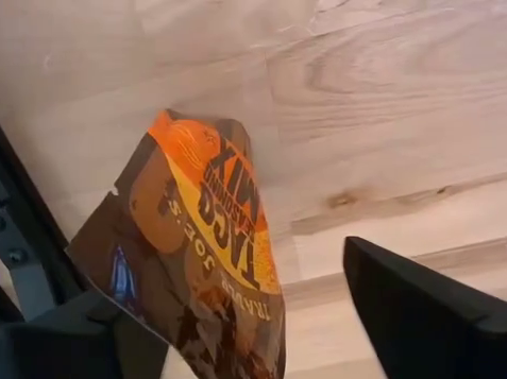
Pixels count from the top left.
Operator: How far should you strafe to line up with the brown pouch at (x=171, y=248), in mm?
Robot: Left: 23 mm.
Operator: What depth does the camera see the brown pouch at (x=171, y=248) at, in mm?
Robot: 78 mm.
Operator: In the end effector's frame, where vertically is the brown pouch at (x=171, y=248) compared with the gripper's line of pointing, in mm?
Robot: Up: 17 mm.
